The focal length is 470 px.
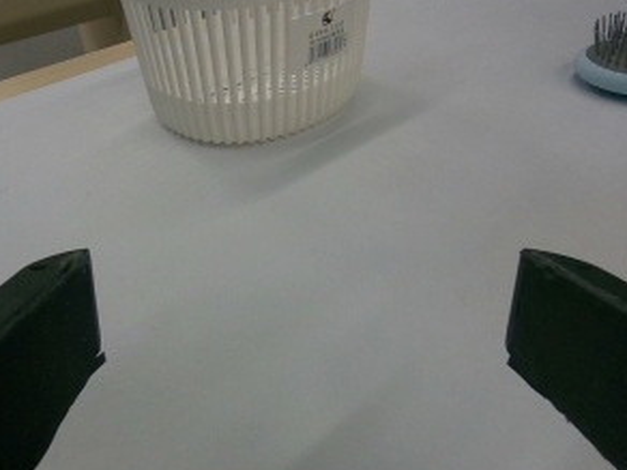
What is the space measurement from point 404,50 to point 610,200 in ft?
0.712

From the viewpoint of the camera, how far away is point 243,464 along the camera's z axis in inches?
6.08

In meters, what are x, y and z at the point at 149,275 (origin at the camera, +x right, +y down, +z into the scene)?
(-0.078, 0.019, 0.216)

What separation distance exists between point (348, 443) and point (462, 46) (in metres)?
0.362

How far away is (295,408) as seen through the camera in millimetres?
170

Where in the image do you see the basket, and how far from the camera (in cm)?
(241, 65), 25.8 cm

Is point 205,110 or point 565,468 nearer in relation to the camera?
point 565,468

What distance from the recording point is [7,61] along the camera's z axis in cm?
147.9

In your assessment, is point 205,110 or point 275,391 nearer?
point 275,391

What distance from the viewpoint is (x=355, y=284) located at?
0.707 ft

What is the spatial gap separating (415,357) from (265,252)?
86 mm

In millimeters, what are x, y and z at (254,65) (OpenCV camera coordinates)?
(-33, -95, 260)

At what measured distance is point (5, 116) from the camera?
32.5 centimetres

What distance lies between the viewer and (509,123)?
319mm

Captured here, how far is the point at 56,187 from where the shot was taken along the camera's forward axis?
0.264 m

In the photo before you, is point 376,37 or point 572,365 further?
point 376,37

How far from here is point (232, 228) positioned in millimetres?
242

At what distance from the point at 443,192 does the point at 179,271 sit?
15.0cm
